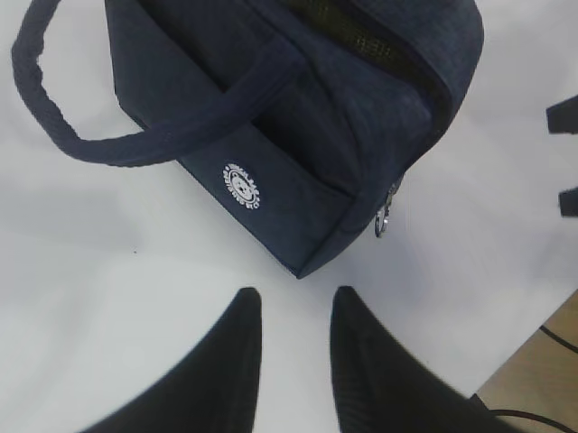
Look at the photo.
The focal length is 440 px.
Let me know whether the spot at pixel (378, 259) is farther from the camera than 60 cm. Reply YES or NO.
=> NO
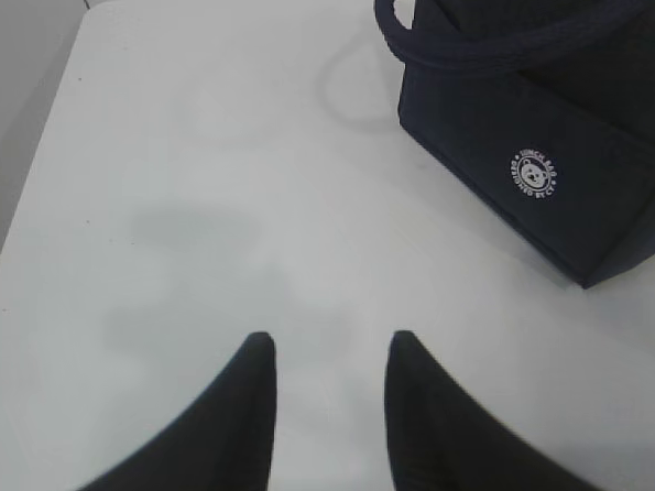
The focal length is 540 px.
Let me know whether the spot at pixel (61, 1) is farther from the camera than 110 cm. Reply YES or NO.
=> NO
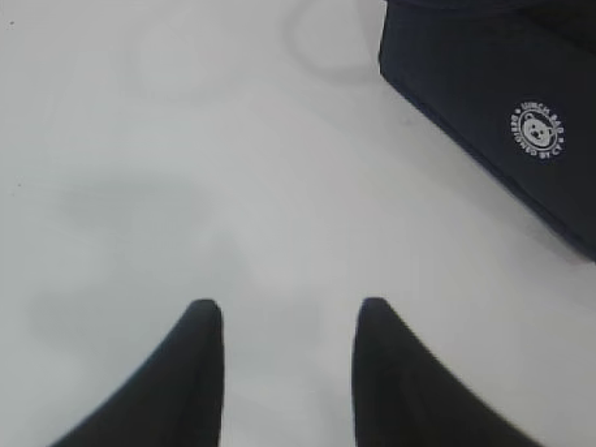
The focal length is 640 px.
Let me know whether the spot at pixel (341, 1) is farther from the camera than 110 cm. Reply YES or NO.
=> NO
